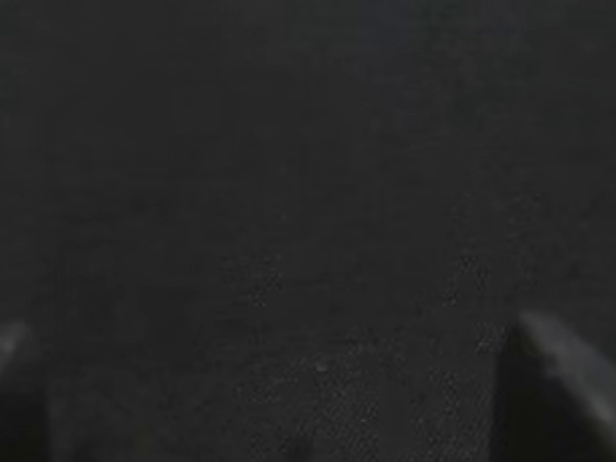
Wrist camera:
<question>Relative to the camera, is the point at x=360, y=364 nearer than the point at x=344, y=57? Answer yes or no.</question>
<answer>yes</answer>
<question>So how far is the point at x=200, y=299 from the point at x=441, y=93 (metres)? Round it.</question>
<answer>approximately 0.12 m</answer>
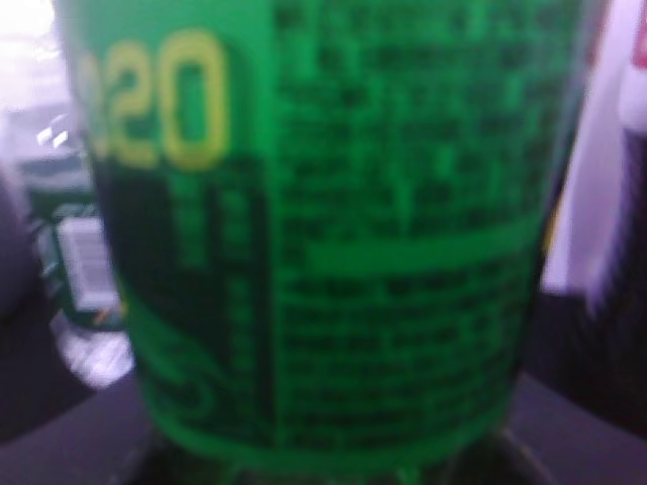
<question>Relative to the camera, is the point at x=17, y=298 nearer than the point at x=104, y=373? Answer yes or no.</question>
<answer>no</answer>
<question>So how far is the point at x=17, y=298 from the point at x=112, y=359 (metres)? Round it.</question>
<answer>approximately 0.07 m</answer>
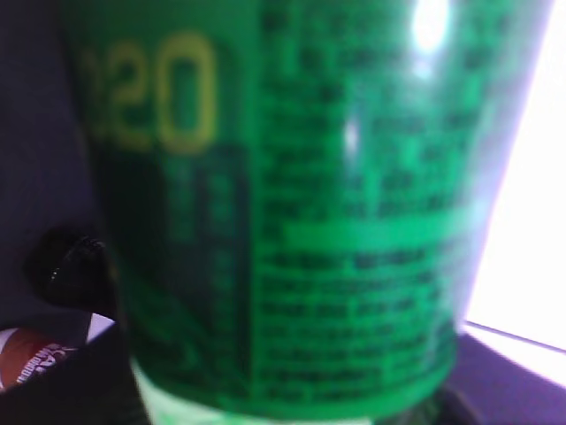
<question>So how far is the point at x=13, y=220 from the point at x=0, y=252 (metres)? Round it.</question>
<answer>approximately 0.02 m</answer>
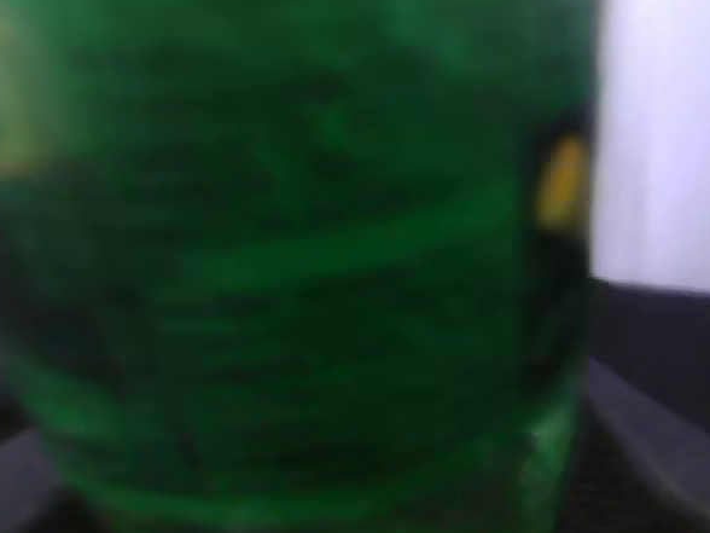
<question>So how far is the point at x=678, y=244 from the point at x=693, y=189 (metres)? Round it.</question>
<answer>approximately 0.02 m</answer>
